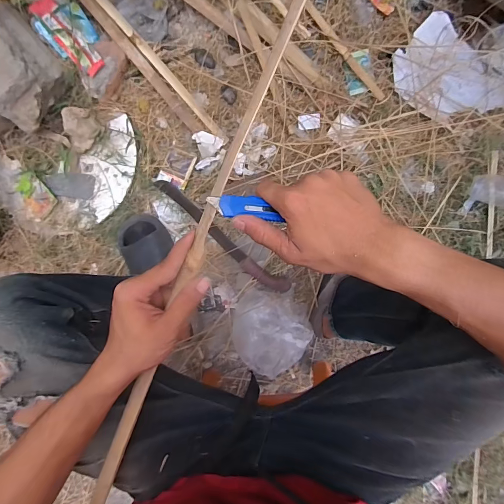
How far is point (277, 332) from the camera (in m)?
0.738
